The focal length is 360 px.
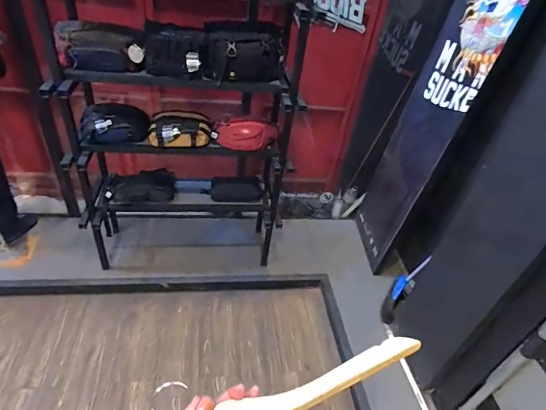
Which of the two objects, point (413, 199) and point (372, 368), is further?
point (413, 199)

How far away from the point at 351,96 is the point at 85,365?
1.947 metres

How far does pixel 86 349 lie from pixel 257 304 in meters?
0.793

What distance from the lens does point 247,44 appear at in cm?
125.7

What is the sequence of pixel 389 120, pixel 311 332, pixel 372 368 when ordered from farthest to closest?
pixel 389 120
pixel 311 332
pixel 372 368

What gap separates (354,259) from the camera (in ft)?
6.524

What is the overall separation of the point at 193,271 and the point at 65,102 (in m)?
1.023

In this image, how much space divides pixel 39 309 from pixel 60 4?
133.8 cm

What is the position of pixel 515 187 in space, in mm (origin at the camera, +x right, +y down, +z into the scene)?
(718, -52, 1050)

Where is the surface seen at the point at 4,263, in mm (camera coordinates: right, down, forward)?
(-1347, 293, 1778)

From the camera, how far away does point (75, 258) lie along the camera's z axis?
184.3 cm

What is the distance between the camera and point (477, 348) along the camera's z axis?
1.250 m

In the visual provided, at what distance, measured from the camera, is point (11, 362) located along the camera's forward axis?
147.8 cm

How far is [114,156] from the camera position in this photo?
2068 millimetres

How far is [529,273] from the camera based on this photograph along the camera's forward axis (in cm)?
104.2

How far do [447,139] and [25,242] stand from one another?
2.090 metres

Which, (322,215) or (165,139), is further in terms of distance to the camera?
(322,215)

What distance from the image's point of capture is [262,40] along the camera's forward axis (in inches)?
50.53

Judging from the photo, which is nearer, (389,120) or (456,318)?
(456,318)

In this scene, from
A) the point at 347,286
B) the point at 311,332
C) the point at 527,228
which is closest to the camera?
the point at 527,228

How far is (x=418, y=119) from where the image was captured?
172.0 centimetres

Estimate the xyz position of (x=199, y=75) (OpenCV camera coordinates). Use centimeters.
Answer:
(-27.9, -49.0, 134.2)

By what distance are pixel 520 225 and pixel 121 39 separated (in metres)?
1.422
